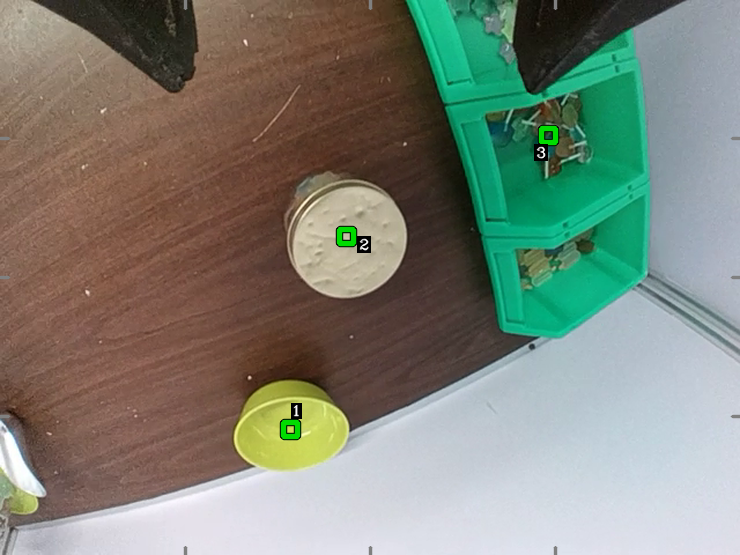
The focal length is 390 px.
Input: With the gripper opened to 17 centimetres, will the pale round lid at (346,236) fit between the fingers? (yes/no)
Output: yes
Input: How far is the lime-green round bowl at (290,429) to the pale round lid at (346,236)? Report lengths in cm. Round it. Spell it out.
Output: twenty-four centimetres
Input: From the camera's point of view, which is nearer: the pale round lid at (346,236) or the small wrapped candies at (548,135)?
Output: the pale round lid
